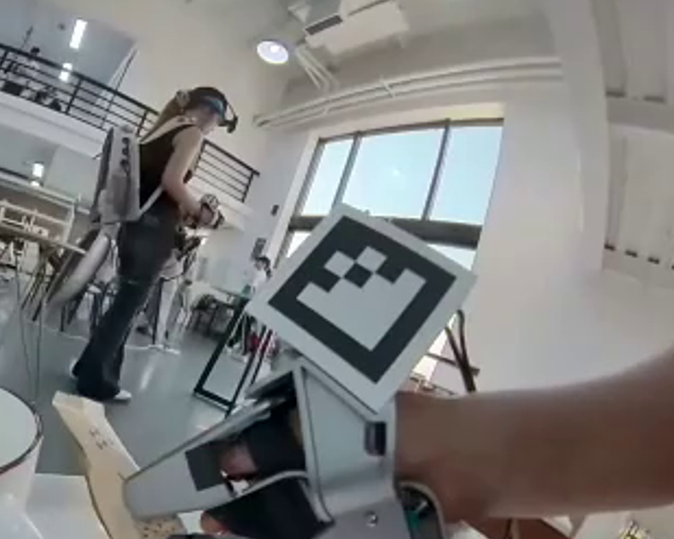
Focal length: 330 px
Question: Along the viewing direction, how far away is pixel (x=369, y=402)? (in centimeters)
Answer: 10.8

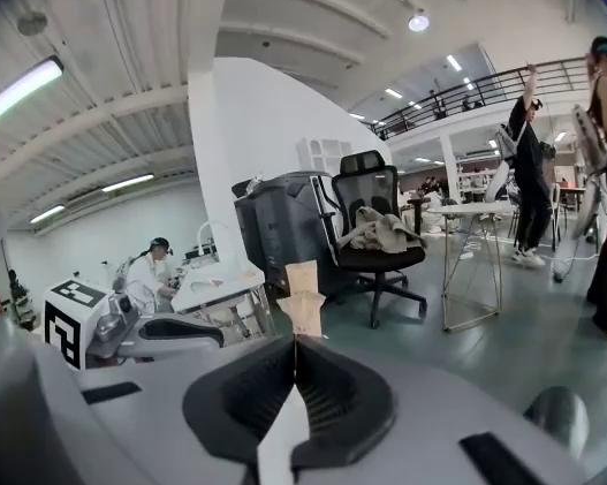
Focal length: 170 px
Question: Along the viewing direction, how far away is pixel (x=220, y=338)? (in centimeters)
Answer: 16.8

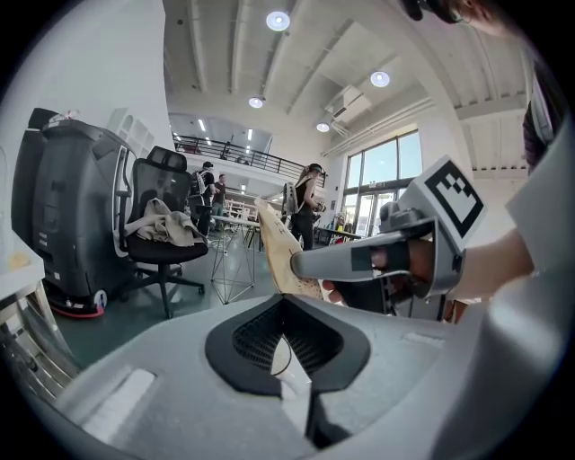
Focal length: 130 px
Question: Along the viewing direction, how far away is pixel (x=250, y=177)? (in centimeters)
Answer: 547.5

